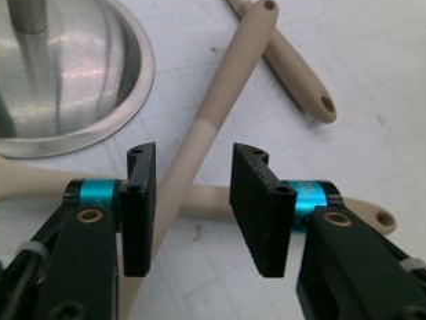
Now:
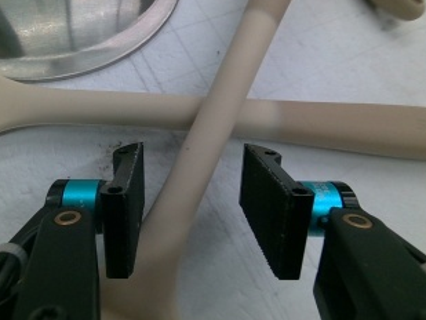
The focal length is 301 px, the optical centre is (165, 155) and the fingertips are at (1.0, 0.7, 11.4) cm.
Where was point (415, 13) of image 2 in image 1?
[330, 119]
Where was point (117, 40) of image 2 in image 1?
[96, 127]
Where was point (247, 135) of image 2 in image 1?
[192, 213]
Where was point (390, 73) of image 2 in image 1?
[313, 164]
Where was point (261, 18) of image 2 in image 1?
[205, 126]
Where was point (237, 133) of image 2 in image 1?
[184, 211]
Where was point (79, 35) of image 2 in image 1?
[64, 121]
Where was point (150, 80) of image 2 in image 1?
[119, 162]
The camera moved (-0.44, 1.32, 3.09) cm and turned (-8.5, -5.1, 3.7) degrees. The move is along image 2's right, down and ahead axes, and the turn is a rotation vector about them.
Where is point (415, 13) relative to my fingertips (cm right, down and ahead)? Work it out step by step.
Same point in image 1: (330, 119)
Lens distortion: small
Without the rotation = (330, 119) rotated by (8.5, 5.1, -3.7) degrees = (369, 56)
Parallax in x = 369 - 415 = -46 px
Pixels from centre = 369 - 165 = 204 px
Depth = (focal length * move right - pixels from centre * move ahead) / parallax = (301 * (-0.44) - 204 * 3.09) / (-46) = (-132.44 - 630.36) / (-46) = -762.8 / (-46) = 16.6 cm
Right of the camera ~ 14.0 cm
Down from the camera ~ -8.0 cm
Offset = (right, down, depth) - fingertips = (14.0, -8.0, 16.6) - (1.0, 0.7, 11.4) = (13.0, -8.7, 5.2) cm
Between the fingers? no
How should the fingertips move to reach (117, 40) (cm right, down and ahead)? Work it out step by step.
Same point in image 1: (96, 127)
Lens distortion: small
Without the rotation = (96, 127) rotated by (8.5, 5.1, -3.7) degrees = (119, 86)
Parallax in y = 86 - 40 = 46 px
Pixels from centre = 86 - 155 = -69 px
Depth = (focal length * move down - pixels from centre * move ahead) / parallax = (301 * 1.32 - (-69) * 3.09) / 46 = (397.32 - (-213.21)) / 46 = 610.53 / 46 = 13.3 cm
Right of the camera = (x - centre x) * depth / focal length = (117 - 165) * 13.3 / 301 = -2.1 cm
Down from the camera = (y - centre y) * depth / focal length = (40 - 155) * 13.3 / 301 = -5.1 cm
Offset = (right, down, depth) - fingertips = (-2.1, -5.1, 13.3) - (1.0, 0.7, 11.4) = (-3.1, -5.8, 1.9) cm
Between the fingers? no
